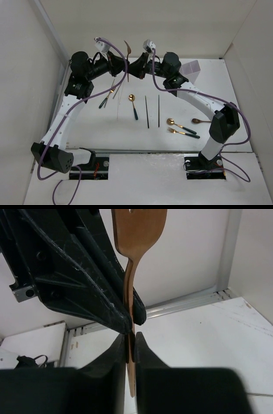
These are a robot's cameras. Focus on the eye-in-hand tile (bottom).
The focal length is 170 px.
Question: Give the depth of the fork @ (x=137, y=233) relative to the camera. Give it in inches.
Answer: 4.0in

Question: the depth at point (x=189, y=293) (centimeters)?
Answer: 83.3cm

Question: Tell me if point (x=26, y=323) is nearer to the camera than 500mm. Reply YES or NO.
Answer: NO

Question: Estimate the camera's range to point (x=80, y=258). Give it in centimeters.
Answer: 10.1cm

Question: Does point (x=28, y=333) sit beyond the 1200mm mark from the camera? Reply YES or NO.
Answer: NO

